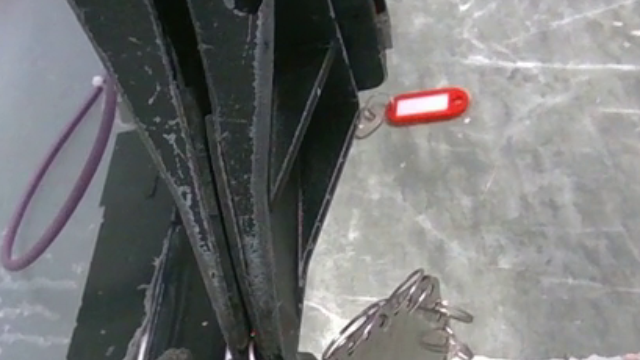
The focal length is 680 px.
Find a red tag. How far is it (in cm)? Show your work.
Position in the image: (426, 105)
Endpoints: (386, 113), (469, 100)
Apparent span = √((469 - 386)² + (113 - 100)²) = 84 px
True span ≈ 4.9 cm
Distance from the camera = focal length · true span / apparent span = 680 · 4.9 / 84 = 39.7 cm
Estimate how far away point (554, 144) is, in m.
0.36
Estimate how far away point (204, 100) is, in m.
0.14
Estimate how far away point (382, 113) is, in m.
0.42
